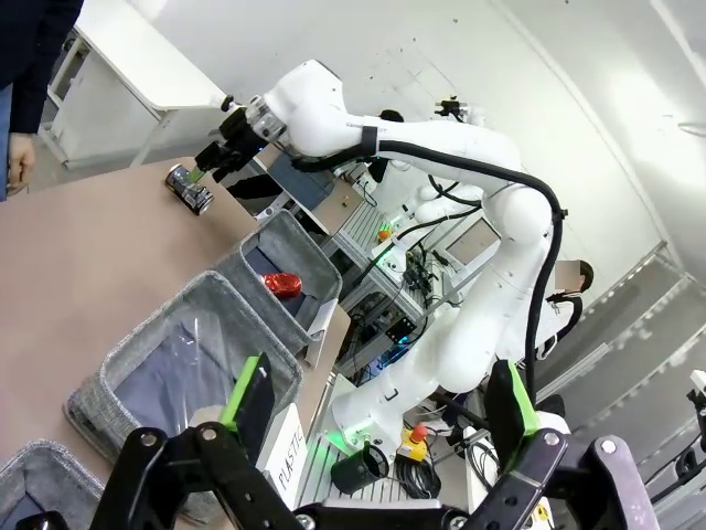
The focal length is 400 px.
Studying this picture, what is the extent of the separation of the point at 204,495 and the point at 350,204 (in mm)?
2157

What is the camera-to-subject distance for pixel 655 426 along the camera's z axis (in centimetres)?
225.2

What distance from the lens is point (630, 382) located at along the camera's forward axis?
2716 mm

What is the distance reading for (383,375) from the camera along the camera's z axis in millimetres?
907

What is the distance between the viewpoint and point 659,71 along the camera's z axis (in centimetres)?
196.6

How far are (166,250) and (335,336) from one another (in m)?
0.437

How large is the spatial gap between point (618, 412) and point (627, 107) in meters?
2.432

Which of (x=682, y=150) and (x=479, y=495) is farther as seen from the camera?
(x=682, y=150)

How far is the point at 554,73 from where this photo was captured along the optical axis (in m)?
2.639

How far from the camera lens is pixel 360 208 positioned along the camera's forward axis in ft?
8.300

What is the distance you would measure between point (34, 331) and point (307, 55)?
3135mm

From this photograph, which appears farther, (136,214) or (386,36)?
(386,36)

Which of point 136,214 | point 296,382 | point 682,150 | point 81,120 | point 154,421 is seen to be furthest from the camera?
point 682,150

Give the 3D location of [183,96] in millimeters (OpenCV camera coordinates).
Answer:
(-573, -588, 1182)

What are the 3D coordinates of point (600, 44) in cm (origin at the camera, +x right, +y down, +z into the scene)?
(180.8, -165.2, 219.2)

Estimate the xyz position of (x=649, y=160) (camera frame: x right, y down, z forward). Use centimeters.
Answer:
(243.0, -90.5, 256.4)

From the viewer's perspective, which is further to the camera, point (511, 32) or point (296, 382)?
point (511, 32)

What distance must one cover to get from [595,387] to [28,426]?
3.774 metres

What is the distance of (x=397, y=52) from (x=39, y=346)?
3.125m

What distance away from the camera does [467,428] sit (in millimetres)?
1120

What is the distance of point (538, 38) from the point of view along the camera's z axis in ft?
8.325

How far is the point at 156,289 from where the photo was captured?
59.3cm

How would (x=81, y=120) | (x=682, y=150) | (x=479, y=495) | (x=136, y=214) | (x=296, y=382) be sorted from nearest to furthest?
(x=296, y=382) → (x=136, y=214) → (x=479, y=495) → (x=81, y=120) → (x=682, y=150)
